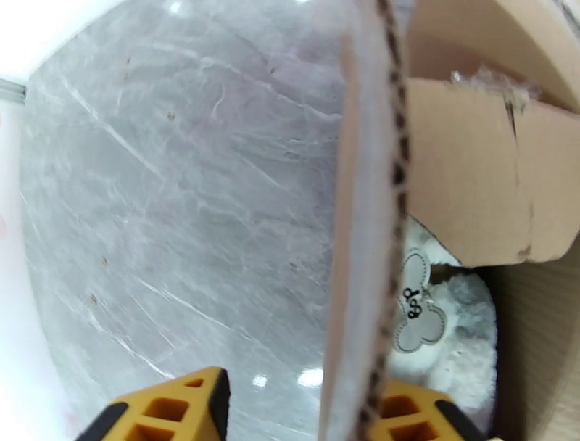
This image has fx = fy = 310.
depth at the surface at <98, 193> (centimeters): 31.7
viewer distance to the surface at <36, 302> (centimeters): 36.2
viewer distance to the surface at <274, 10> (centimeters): 26.5
